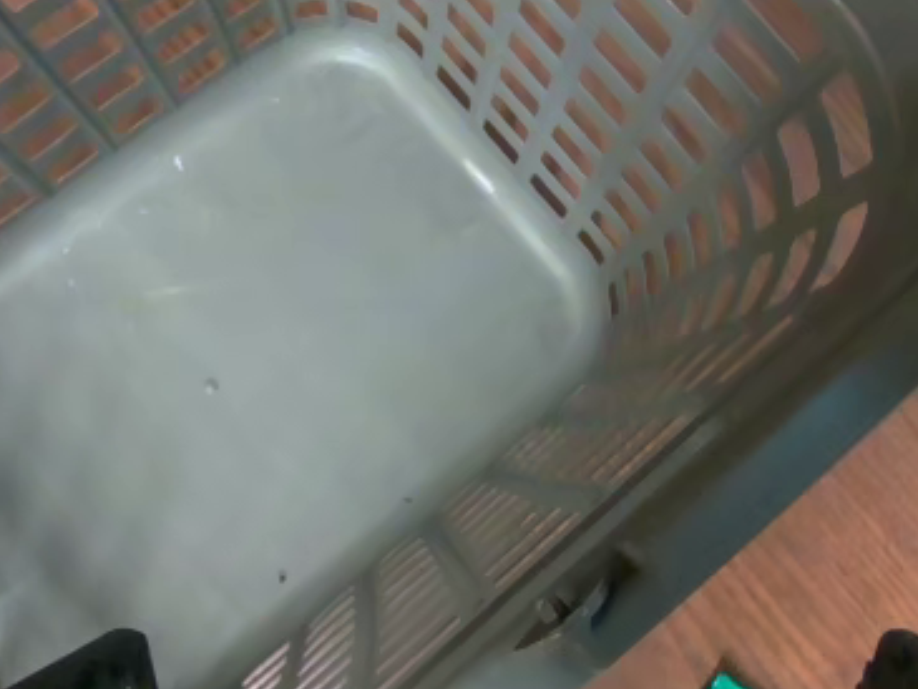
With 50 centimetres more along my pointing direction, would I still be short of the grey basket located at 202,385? No.
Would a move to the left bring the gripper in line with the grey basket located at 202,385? Yes.
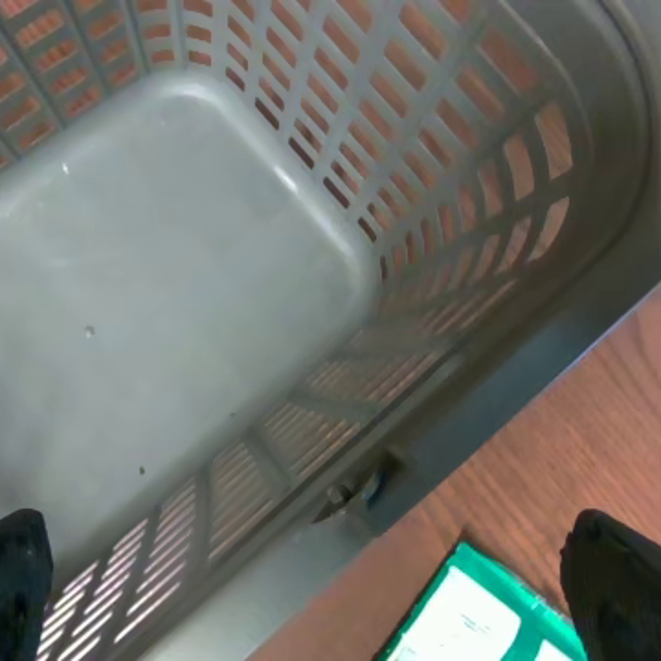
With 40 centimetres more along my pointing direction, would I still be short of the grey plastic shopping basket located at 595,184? No.
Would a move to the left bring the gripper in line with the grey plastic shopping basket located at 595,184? No.
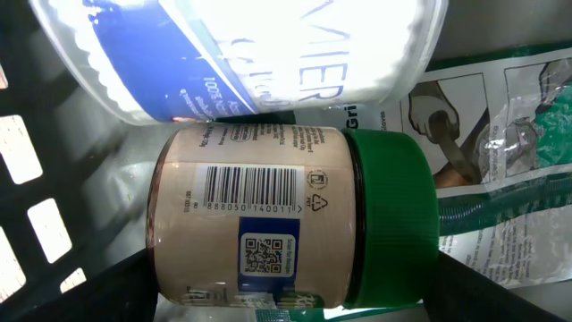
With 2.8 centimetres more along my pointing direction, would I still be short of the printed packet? Yes.
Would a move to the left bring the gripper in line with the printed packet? No.
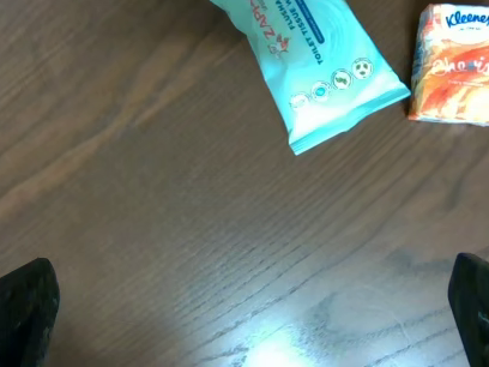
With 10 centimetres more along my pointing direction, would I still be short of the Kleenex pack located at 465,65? Yes.
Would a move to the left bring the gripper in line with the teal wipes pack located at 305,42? No.
